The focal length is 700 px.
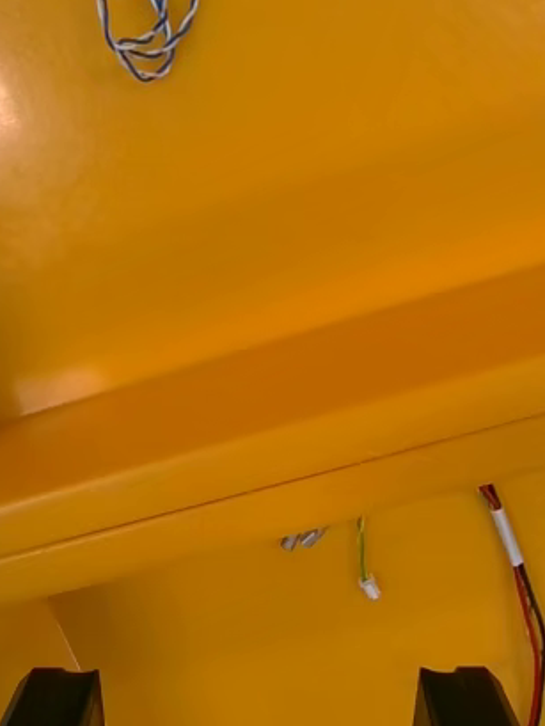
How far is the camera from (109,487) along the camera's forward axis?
0.187 meters

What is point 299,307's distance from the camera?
0.771ft

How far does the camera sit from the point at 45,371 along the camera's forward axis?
0.246m

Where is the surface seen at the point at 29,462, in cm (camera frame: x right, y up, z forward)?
(-7.4, -3.0, 21.1)

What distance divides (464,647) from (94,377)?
0.576 feet

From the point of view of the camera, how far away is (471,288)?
22.9cm

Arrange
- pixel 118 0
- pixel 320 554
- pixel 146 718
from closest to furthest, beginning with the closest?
pixel 118 0, pixel 320 554, pixel 146 718

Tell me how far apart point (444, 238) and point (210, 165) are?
0.079 meters

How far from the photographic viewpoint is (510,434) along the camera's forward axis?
0.585ft

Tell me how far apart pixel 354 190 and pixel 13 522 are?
0.465ft

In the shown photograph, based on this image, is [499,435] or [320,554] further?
[320,554]

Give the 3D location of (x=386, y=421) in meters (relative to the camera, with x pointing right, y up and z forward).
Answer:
(0.029, -0.015, 0.179)

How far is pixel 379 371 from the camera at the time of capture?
0.639 ft

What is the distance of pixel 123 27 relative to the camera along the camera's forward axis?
0.208 meters

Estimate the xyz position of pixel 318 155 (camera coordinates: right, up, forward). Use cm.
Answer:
(1.4, 6.5, 21.9)

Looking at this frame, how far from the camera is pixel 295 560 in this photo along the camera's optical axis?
266 millimetres

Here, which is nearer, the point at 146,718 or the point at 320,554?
the point at 320,554

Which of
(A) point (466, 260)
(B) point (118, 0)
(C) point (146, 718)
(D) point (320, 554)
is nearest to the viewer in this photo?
(B) point (118, 0)

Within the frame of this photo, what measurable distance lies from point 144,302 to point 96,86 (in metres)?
0.070

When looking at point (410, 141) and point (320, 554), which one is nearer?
point (410, 141)

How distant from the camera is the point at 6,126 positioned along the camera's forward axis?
0.722 ft

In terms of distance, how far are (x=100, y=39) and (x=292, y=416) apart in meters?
0.129

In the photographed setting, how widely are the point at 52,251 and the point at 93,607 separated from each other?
141 mm
